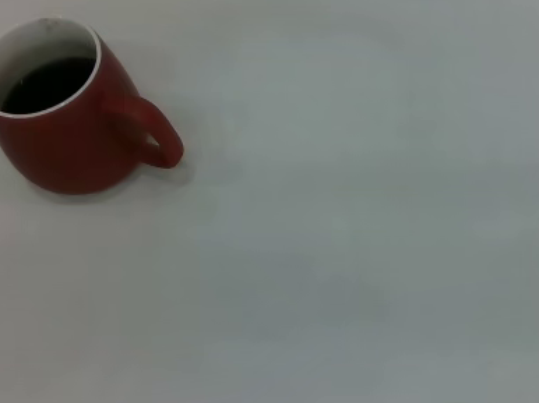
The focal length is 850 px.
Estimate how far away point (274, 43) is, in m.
0.617
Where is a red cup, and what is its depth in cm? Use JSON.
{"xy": [60, 127], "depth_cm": 50.4}
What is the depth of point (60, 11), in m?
0.651
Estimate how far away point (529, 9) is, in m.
0.610
